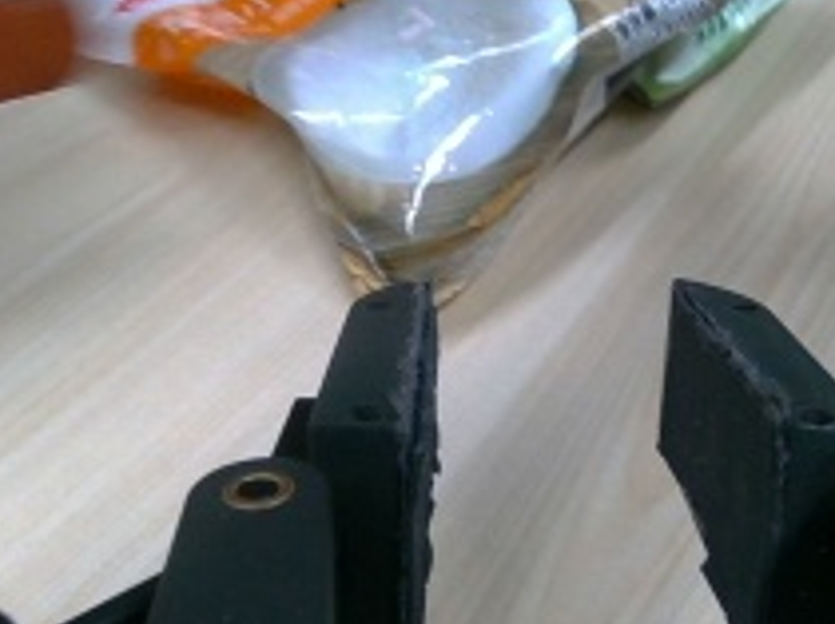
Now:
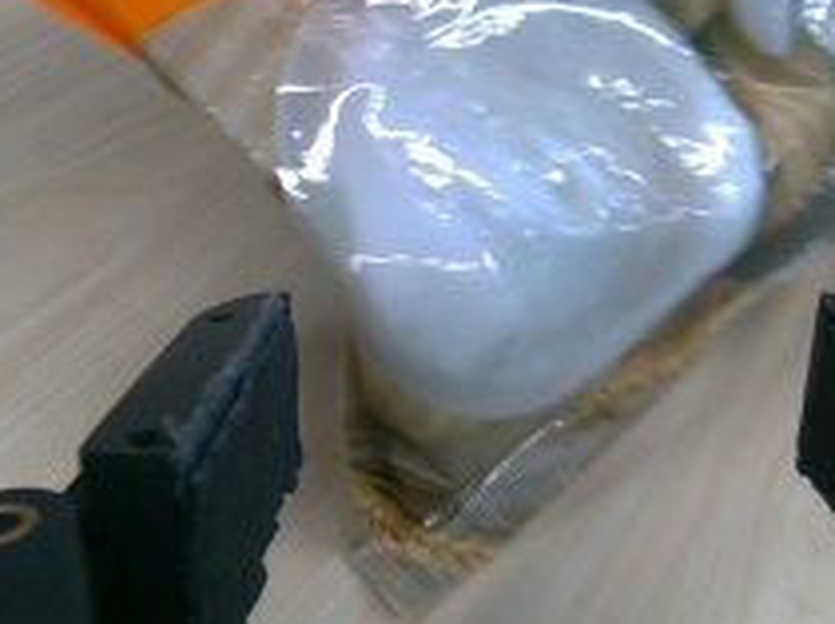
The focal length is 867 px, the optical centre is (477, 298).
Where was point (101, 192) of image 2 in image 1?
[154, 132]
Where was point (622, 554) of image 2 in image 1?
[559, 363]
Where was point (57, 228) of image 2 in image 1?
[122, 158]
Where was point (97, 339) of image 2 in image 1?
[157, 231]
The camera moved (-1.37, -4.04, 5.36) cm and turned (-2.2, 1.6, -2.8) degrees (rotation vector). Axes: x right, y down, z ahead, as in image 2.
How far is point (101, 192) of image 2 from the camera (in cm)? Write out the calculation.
Same point in image 1: (154, 132)
Lens distortion: small
Corrected for the turn = (154, 132) rotated by (2.2, -1.6, 2.8) degrees = (133, 79)
Disparity in y = 79 − 192 = -113 px
Pixels from centre = 79 − 298 = -219 px
Depth = (focal length × move down − pixels from centre × move ahead) / disparity = (867 × (-4.04) − (-219) × 5.36) / (-113) = (-3502.68 − (-1173.84)) / (-113) = -2328.84 / (-113) = 20.6 cm
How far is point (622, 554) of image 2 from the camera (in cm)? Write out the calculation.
Same point in image 1: (559, 363)
Lens distortion: small
Corrected for the turn = (559, 363) rotated by (2.2, -1.6, 2.8) degrees = (532, 333)
Disparity in y = 333 − 554 = -221 px
Pixels from centre = 333 − 298 = 35 px
Depth = (focal length × move down − pixels from centre × move ahead) / disparity = (867 × (-4.04) − 35 × 5.36) / (-221) = (-3502.68 − 187.6) / (-221) = -3690.28 / (-221) = 16.7 cm
